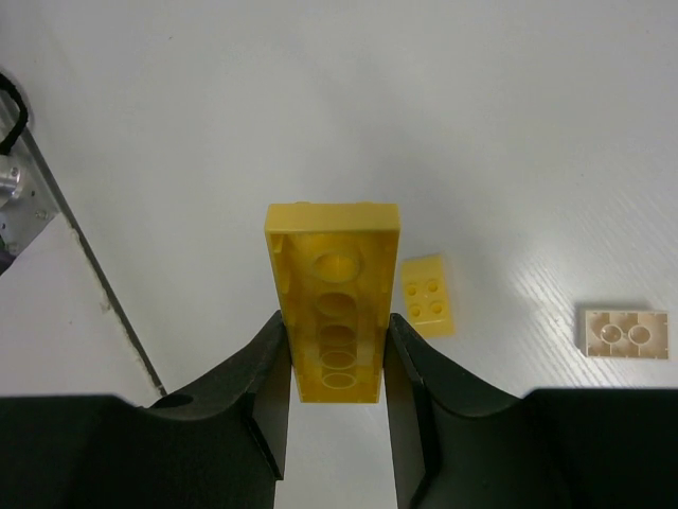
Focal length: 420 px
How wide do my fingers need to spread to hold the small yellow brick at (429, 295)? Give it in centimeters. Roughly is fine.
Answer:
about 3 cm
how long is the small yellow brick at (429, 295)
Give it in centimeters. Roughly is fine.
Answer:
about 6 cm
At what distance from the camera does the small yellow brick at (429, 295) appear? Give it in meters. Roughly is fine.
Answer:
about 0.31 m
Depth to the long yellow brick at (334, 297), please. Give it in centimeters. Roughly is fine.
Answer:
about 12 cm
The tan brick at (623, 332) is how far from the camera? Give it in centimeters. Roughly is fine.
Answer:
about 27 cm
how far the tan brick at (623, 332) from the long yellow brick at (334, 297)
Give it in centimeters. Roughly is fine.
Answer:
about 24 cm
